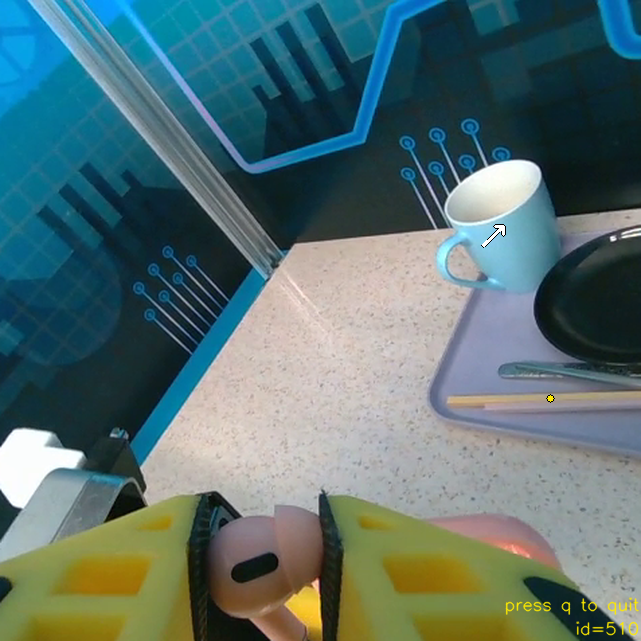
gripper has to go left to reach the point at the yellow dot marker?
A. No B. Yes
A. No
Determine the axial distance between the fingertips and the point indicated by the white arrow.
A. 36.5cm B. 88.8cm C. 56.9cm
A. 36.5cm
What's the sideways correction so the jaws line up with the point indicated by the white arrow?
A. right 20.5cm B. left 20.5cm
A. right 20.5cm
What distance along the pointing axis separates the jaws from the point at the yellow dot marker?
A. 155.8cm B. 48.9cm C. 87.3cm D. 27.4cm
D. 27.4cm
